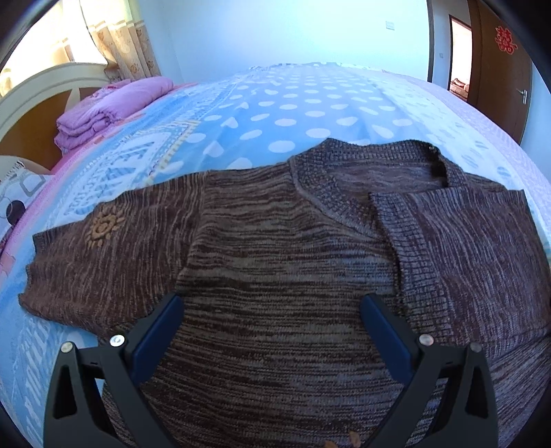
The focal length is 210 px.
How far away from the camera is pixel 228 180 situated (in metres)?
0.18

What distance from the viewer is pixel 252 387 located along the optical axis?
0.08m

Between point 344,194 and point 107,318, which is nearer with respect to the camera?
point 107,318

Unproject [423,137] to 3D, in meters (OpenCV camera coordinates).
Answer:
(0.207, -0.130, 0.202)

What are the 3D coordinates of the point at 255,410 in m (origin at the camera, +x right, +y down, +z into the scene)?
(-0.006, 0.081, 0.072)

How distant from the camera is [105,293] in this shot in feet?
0.38

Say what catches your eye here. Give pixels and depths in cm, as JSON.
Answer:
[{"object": "brown knitted sweater", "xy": [276, 262], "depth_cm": 12.2}, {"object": "blue polka-dot sheet", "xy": [310, 110], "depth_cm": 28.7}]

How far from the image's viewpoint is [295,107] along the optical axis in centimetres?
30.4

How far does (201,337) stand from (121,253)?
103 millimetres

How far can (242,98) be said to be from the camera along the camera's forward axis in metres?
0.38

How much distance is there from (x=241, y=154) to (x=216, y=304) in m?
0.17

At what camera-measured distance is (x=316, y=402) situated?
72 mm

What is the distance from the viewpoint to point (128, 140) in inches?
13.59

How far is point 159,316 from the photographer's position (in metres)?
0.08

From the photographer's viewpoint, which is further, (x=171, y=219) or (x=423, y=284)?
(x=171, y=219)

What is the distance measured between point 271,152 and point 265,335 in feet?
0.60

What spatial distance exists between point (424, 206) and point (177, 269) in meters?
0.18
